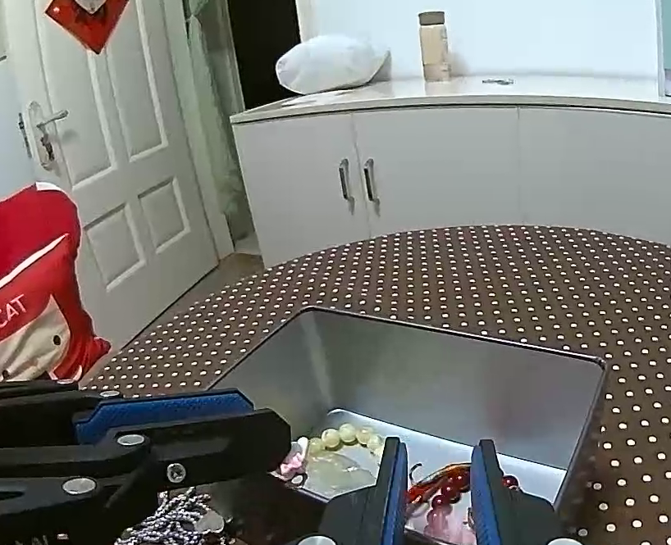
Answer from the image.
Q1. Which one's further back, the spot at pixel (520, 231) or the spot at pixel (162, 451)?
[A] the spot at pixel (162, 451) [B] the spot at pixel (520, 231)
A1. B

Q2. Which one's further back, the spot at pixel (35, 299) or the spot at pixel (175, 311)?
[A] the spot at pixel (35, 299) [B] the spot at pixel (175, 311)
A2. B

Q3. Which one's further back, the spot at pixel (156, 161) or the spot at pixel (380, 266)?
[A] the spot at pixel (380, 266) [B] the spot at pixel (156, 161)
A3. B

